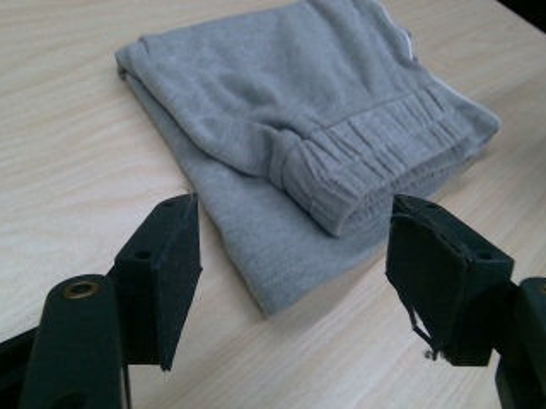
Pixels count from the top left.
Question: Determine whether the garment at column 304, row 109 or the spot at column 429, row 328 is closer to the camera. Return JSON.
Answer: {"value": "spot at column 429, row 328"}

Question: whats closer to the camera the spot at column 275, row 60 or the spot at column 140, row 353
Return JSON.
Answer: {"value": "spot at column 140, row 353"}

Question: I'm trying to tell which is farther from the camera, the spot at column 420, row 164 or the spot at column 509, row 45. Return JSON.
Answer: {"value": "spot at column 509, row 45"}

Question: Length of the straight line joining the garment at column 304, row 109 and the spot at column 420, row 164? Answer in centimeters. Return JSON.
Answer: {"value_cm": 7.2}

